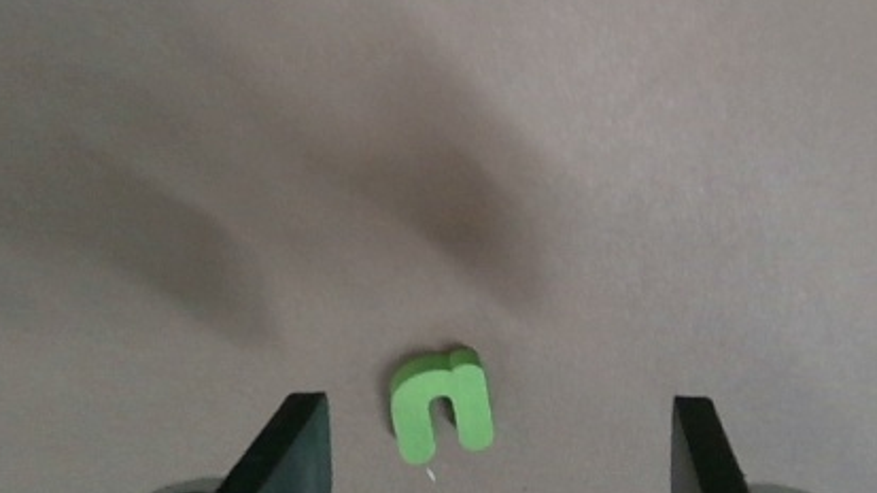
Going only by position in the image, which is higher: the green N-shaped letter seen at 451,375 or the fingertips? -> the green N-shaped letter seen at 451,375
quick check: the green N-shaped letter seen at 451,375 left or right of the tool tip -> left
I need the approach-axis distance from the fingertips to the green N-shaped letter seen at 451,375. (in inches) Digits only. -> 1.3
